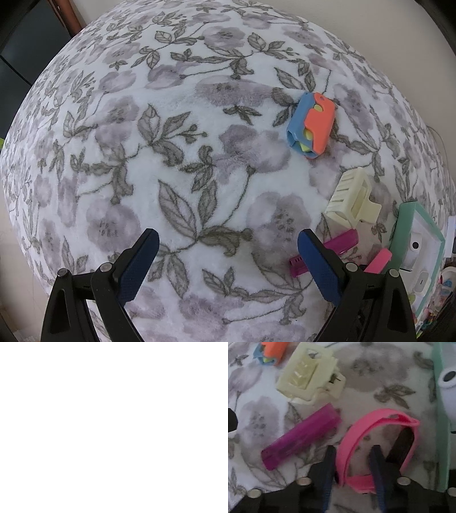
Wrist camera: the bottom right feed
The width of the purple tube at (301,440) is 19 mm.
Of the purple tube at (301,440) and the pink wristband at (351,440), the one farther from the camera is the purple tube.
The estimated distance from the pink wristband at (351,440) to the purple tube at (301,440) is 48 mm.
